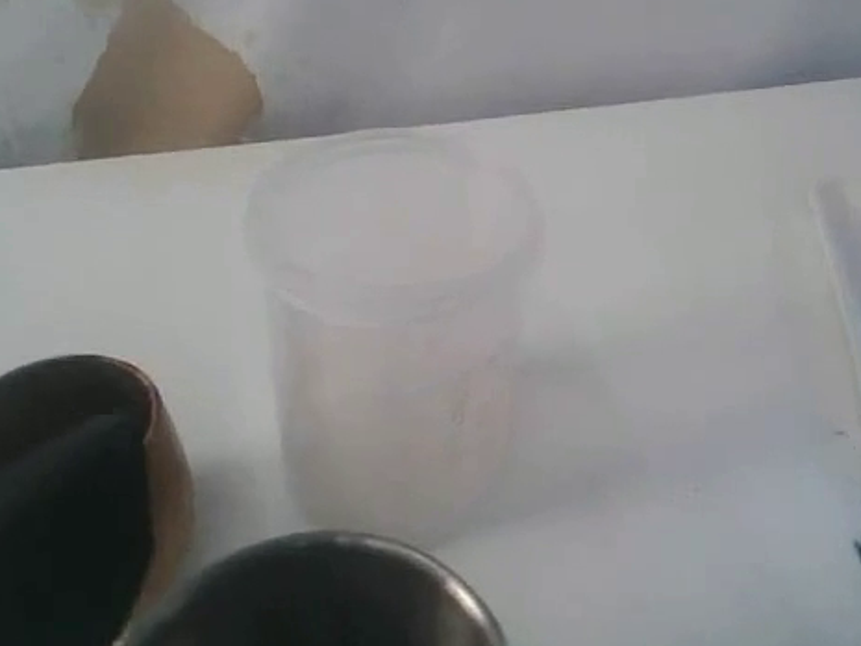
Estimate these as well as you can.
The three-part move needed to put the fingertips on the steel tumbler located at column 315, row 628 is 1.9 inches left, 4.4 inches down and 3.4 inches forward.
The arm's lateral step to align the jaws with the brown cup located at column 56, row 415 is 6.5 inches left.
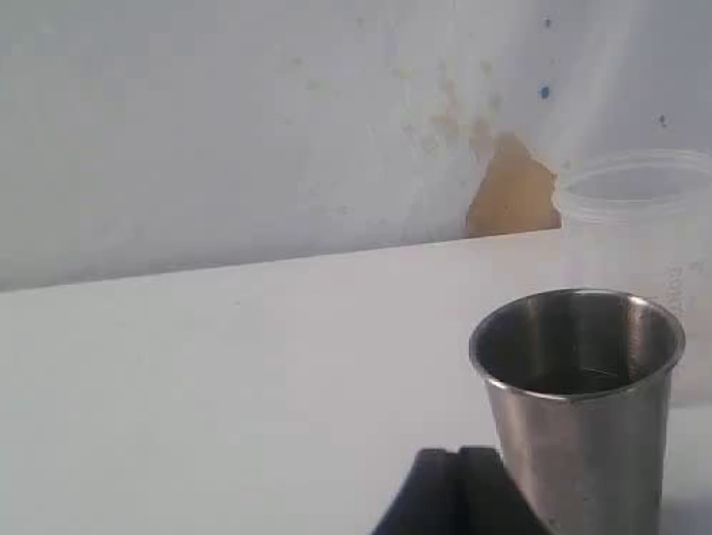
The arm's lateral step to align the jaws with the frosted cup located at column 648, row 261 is 4.6 inches right.
